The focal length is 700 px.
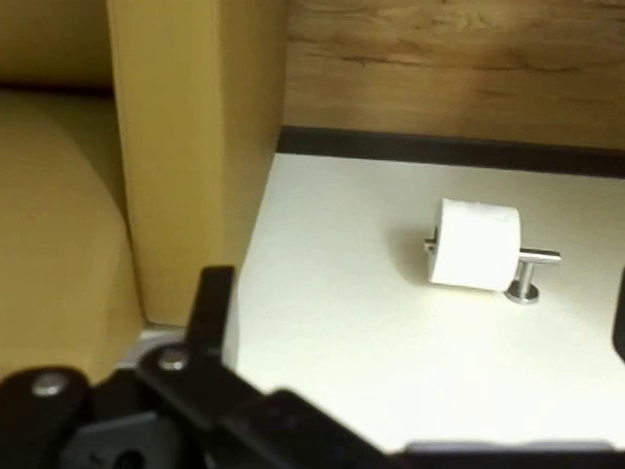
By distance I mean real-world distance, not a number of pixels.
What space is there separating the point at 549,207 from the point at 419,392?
56.5 cm

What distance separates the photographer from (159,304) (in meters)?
0.80

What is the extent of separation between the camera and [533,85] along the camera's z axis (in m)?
1.38

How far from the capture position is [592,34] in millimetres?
1321

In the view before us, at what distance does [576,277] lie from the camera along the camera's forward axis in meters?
1.09

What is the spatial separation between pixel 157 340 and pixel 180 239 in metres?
0.15

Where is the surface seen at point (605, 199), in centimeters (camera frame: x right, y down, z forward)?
(54.6, -6.5, 132.3)

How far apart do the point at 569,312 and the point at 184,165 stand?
618mm

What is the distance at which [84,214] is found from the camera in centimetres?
76.7

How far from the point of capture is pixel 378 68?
54.11 inches

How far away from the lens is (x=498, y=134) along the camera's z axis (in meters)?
1.44

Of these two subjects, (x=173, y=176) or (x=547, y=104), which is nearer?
(x=173, y=176)

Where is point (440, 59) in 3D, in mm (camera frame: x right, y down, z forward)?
(247, -338, 1362)

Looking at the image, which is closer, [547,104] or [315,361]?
[315,361]

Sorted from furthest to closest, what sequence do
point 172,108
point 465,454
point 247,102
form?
point 247,102 > point 172,108 > point 465,454

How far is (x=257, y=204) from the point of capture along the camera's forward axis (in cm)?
105.4

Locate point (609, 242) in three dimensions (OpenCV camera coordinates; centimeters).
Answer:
(50.0, 1.3, 119.6)

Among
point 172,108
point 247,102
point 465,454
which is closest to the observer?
point 465,454

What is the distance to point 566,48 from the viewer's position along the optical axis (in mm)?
1338

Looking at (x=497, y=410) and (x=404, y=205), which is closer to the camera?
(x=497, y=410)

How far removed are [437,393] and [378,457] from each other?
2.637 feet

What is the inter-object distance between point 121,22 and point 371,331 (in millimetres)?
517

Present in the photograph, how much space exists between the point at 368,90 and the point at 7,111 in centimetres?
71.4
